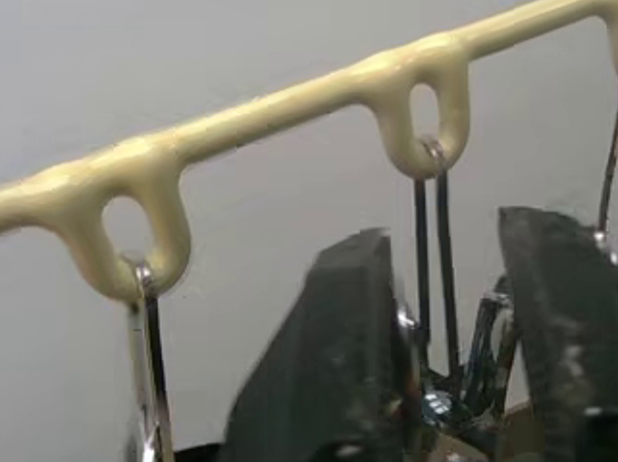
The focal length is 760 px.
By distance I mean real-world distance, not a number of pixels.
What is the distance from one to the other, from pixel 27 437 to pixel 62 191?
0.69 metres

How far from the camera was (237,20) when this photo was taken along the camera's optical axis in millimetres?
659

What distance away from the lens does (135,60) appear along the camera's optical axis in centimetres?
64.6

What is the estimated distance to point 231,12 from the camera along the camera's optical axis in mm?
653

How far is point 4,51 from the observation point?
0.61 metres

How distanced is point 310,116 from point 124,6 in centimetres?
53.6

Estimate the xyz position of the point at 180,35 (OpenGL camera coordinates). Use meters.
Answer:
(-0.107, 0.164, -0.648)

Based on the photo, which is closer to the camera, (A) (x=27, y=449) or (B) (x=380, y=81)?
(B) (x=380, y=81)

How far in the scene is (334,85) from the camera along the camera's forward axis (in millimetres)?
132

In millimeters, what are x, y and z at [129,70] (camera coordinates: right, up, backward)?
(-147, 134, -647)

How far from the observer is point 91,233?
11.7 cm

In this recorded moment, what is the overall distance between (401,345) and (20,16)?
0.59 meters

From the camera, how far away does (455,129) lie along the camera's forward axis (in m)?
0.15

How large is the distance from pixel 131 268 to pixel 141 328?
0.70 inches

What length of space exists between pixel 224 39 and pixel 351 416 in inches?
24.58

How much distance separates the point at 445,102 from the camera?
0.14 m

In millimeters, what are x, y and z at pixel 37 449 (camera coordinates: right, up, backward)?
(-251, -204, -746)

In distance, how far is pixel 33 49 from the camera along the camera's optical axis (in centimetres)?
61.5

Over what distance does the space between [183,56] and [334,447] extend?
62.2 centimetres
